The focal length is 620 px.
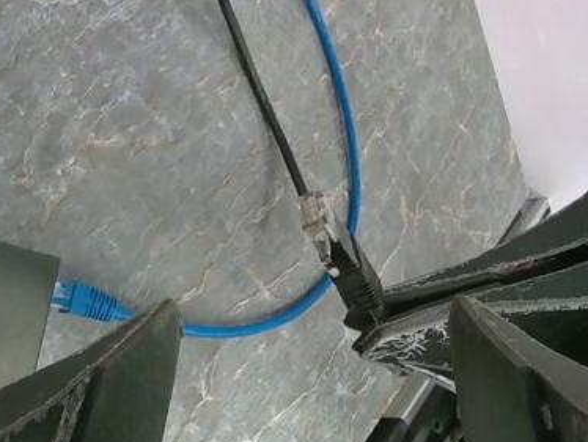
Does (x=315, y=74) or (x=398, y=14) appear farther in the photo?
(x=398, y=14)

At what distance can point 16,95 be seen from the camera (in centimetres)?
26.0

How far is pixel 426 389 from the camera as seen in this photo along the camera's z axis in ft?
1.54

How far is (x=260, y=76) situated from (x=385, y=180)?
13.9 cm

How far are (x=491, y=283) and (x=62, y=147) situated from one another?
18.9 cm

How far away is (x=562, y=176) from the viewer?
26.76 inches

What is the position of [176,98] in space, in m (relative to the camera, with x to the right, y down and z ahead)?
(-0.060, -0.063, 0.322)

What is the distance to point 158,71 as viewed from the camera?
31.4cm

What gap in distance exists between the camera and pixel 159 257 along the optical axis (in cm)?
30.5

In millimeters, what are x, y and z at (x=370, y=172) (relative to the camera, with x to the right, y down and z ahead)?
(55, -35, 446)

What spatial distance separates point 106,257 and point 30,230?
0.04m

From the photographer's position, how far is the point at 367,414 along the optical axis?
41.9 cm

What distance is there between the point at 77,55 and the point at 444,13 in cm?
38.0

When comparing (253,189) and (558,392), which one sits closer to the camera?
(558,392)

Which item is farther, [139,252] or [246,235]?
[246,235]

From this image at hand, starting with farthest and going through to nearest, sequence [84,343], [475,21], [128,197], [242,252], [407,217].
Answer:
[475,21], [407,217], [242,252], [128,197], [84,343]

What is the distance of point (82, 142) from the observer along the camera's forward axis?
0.918ft

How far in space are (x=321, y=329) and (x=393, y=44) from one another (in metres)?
0.24

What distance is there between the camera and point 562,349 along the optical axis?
0.20m

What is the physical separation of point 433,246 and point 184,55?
0.883 ft

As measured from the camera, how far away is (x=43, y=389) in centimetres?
9.2

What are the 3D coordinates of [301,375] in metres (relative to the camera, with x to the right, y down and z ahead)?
(0.005, 0.094, 0.372)

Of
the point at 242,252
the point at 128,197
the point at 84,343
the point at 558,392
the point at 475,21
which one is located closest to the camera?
the point at 558,392
